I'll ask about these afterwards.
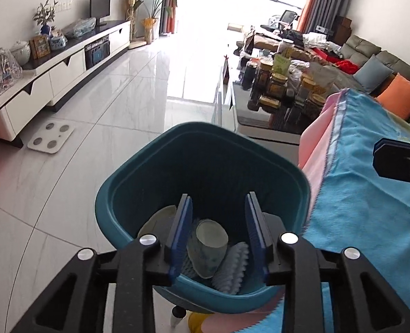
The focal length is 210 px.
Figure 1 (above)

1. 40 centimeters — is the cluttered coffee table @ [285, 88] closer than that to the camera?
No.
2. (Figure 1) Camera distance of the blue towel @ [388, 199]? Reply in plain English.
The depth of the blue towel @ [388, 199] is 15.3 centimeters.
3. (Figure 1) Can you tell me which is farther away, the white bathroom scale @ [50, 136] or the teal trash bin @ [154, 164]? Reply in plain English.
Between the white bathroom scale @ [50, 136] and the teal trash bin @ [154, 164], the one lying at greater depth is the white bathroom scale.
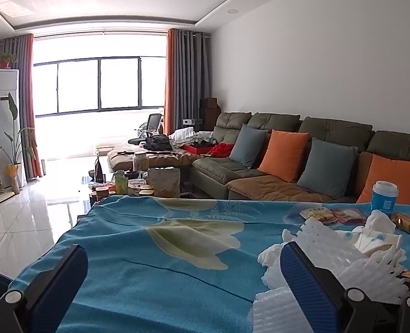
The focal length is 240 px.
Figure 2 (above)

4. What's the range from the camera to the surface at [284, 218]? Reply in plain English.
From the viewpoint of this photo, the surface at [284, 218] is 42.6 centimeters away.
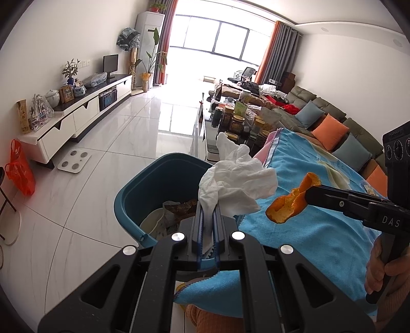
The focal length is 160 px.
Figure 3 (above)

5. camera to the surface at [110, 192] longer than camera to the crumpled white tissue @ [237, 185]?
Yes.
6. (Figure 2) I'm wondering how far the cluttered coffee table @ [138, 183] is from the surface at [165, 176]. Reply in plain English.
The distance from the surface at [165, 176] to the cluttered coffee table @ [138, 183] is 16.2 centimeters.
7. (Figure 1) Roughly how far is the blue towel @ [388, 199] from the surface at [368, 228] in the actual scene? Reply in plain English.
The estimated distance from the surface at [368, 228] to the blue towel @ [388, 199] is 6.2 centimeters.
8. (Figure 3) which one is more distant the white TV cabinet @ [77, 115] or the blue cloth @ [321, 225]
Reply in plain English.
Of the white TV cabinet @ [77, 115] and the blue cloth @ [321, 225], the one sitting further away is the white TV cabinet.
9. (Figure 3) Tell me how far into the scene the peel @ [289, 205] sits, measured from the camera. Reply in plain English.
The peel @ [289, 205] appears at a camera distance of 12.8 centimeters.
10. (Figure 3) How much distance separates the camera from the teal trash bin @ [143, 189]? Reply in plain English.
Along the camera's viewing axis, the teal trash bin @ [143, 189] is 29.0 centimeters out.
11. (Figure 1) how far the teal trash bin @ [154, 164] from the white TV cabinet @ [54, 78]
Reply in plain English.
The distance from the teal trash bin @ [154, 164] to the white TV cabinet @ [54, 78] is 151.1 centimeters.
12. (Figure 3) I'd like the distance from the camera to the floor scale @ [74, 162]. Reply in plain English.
The camera is separated from the floor scale @ [74, 162] by 101.2 centimeters.
